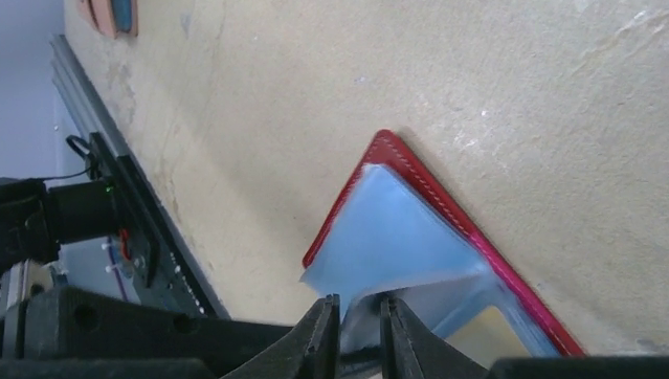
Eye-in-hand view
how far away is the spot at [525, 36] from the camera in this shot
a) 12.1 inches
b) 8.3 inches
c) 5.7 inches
c
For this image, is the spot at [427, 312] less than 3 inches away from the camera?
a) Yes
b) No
b
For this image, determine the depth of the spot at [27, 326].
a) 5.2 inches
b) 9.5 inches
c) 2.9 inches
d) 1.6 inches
a
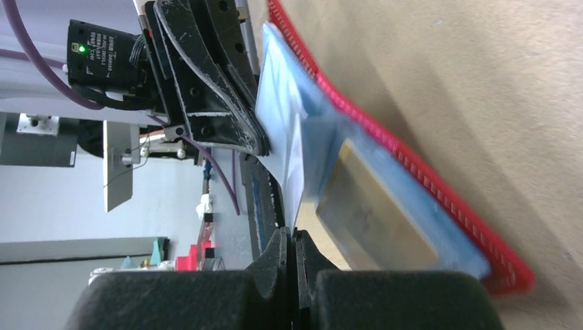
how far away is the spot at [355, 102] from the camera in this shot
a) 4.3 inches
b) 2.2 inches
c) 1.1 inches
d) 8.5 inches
d
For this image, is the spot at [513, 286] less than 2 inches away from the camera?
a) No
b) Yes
a
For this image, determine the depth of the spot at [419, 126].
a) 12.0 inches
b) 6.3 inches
b
